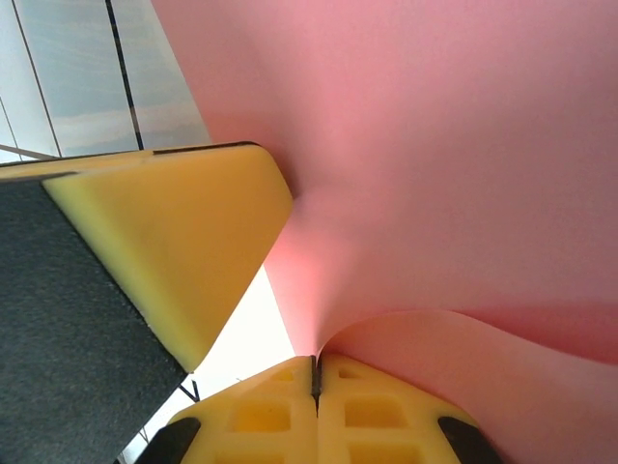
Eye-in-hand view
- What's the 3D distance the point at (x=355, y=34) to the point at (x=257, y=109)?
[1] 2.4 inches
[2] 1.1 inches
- 2
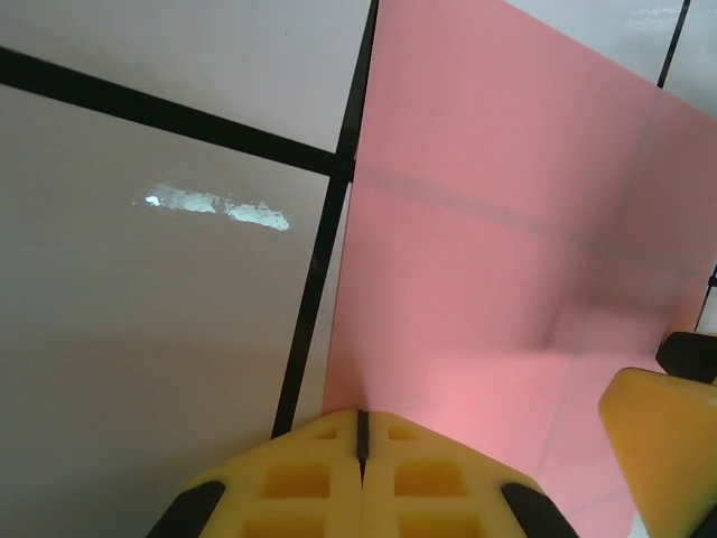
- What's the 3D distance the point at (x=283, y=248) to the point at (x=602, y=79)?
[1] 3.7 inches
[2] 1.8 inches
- 1
